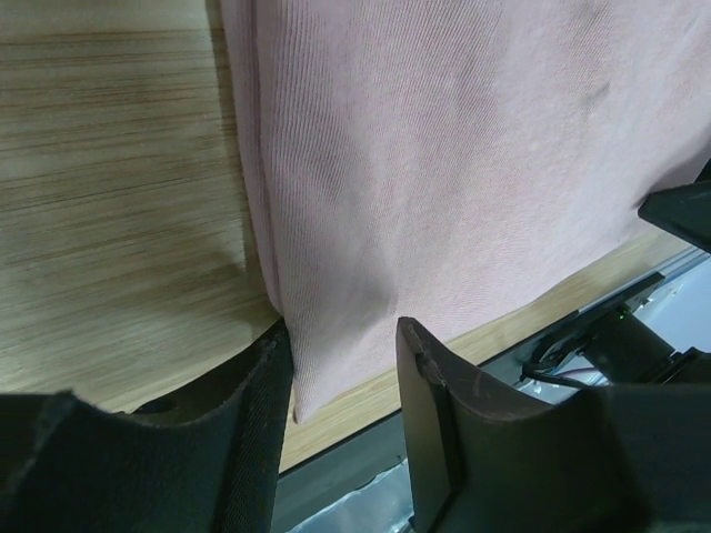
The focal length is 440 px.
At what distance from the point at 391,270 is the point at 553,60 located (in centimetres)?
7.4

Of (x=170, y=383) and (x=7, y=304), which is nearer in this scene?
(x=7, y=304)

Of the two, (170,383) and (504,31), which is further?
(170,383)

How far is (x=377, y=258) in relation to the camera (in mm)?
131

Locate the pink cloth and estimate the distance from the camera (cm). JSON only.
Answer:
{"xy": [444, 167], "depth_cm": 12.3}

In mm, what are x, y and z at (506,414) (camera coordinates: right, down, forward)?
(22, 21, 64)

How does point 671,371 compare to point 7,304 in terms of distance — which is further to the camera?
point 671,371

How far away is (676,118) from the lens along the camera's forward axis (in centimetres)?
17.9

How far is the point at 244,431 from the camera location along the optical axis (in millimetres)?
74

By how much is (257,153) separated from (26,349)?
6.9 cm

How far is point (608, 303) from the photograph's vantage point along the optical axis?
0.411 metres

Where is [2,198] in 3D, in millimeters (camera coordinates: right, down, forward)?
(-61, -12, 75)

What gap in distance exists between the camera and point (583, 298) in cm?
36.5

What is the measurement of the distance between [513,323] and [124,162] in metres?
0.273

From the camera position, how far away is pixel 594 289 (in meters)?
0.366

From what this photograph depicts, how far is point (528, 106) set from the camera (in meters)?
0.123

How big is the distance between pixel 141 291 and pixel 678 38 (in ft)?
0.592

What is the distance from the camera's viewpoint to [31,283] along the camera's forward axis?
0.088 meters
